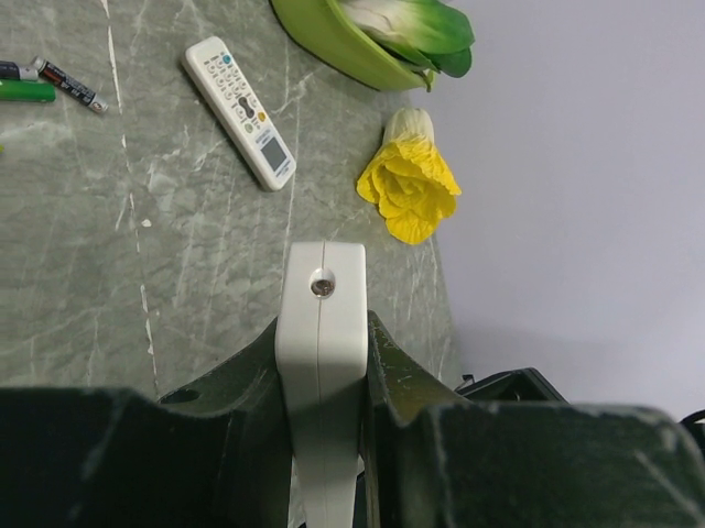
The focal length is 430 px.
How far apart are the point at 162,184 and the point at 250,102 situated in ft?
0.380

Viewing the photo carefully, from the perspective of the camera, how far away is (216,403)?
0.248 ft

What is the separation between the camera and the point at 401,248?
2.133 ft

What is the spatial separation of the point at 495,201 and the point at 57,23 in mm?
683

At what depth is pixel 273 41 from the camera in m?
0.462

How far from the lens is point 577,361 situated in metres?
0.721

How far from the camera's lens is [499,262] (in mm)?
781

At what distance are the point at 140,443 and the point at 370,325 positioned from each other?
93 millimetres

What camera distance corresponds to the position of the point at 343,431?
111 mm

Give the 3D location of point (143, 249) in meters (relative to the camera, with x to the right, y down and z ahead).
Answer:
(-0.138, -0.012, 0.285)

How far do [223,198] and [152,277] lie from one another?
9.7 centimetres

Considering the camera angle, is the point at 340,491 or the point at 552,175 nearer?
the point at 340,491

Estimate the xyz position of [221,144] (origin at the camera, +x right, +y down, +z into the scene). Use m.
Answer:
(-0.110, -0.104, 0.366)

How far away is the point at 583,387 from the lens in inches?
28.25

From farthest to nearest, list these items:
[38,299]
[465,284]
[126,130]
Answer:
[465,284] > [126,130] > [38,299]

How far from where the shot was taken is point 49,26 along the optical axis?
258 mm

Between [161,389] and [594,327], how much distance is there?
0.680m

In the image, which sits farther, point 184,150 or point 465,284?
point 465,284

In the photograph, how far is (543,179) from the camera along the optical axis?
743mm

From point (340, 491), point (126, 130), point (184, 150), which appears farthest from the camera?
point (184, 150)

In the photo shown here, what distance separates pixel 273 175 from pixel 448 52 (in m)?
0.316

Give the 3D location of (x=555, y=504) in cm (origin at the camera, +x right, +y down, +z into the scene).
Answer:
(1.5, 1.7, 3.0)

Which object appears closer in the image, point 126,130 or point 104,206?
point 104,206
